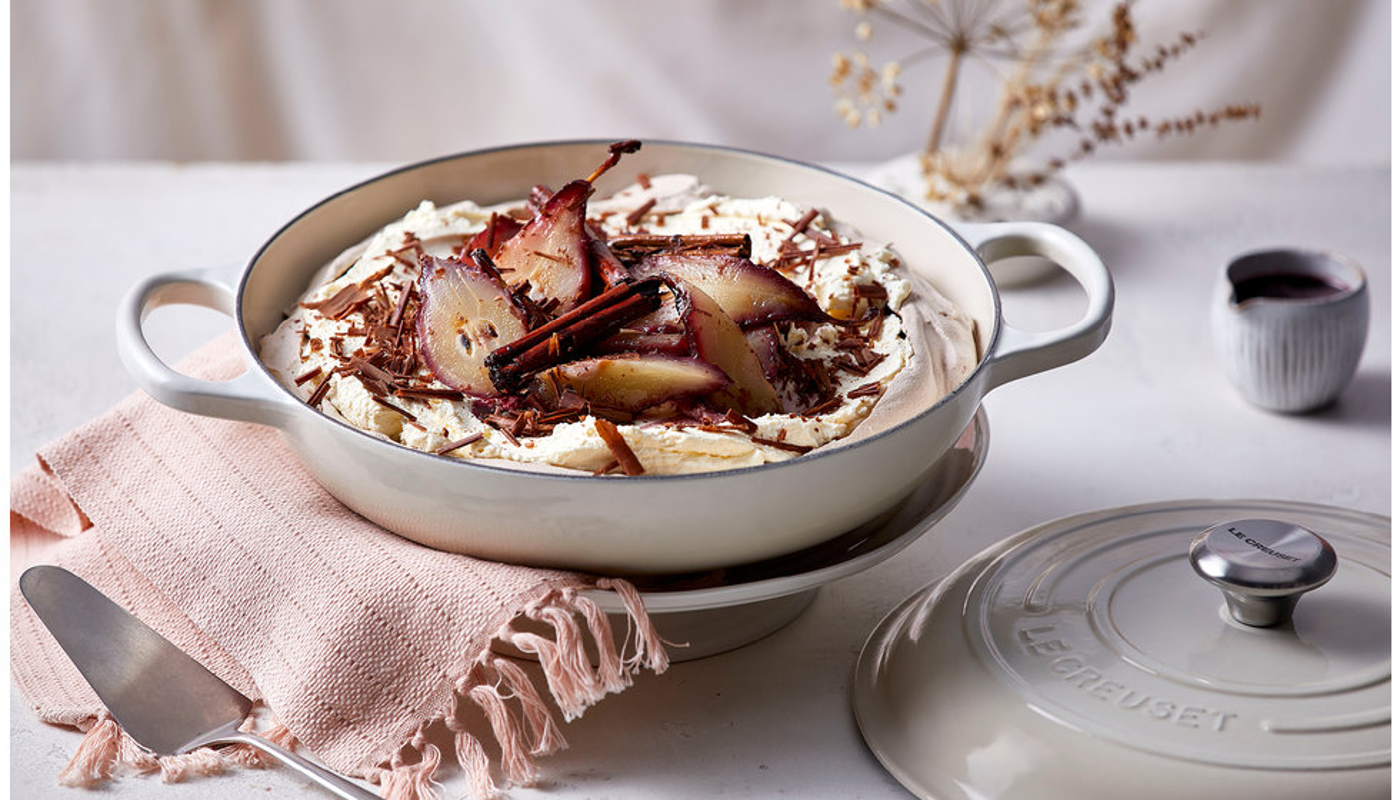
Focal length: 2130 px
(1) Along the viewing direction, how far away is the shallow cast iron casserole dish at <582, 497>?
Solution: Around 69.0 cm
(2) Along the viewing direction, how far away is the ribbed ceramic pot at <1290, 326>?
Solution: Around 92.8 cm
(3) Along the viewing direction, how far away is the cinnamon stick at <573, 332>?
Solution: Around 75.4 cm
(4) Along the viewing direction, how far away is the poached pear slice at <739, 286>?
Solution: Around 78.1 cm
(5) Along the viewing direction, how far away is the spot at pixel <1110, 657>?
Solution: Around 70.0 cm
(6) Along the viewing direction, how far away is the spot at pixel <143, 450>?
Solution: Around 81.1 cm
